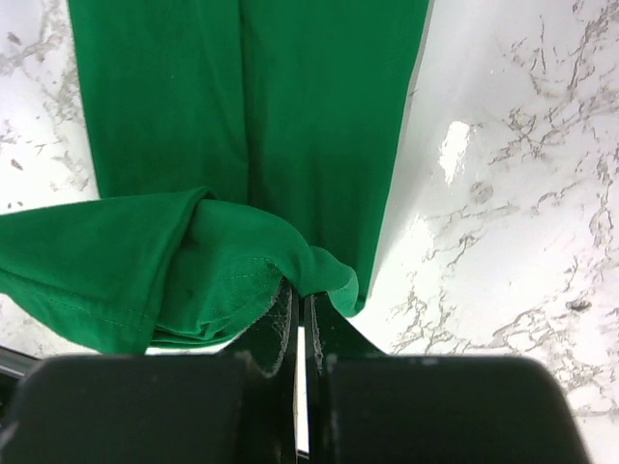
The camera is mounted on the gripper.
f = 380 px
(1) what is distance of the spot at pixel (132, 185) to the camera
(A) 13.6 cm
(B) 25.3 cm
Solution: (B)
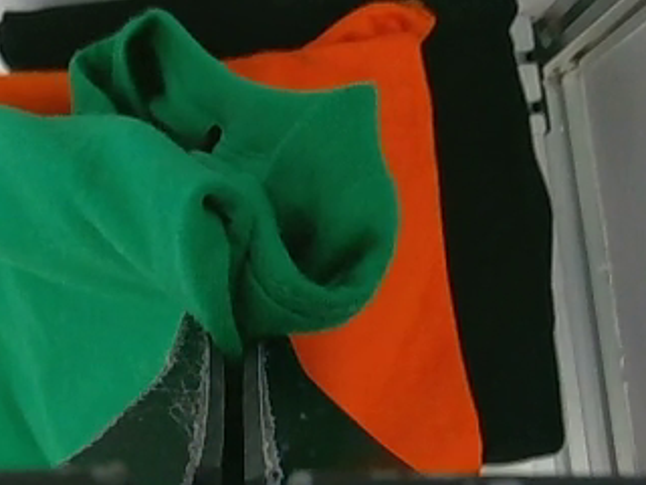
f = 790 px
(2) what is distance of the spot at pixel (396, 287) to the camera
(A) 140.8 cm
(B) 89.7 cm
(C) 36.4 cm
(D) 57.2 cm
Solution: (C)
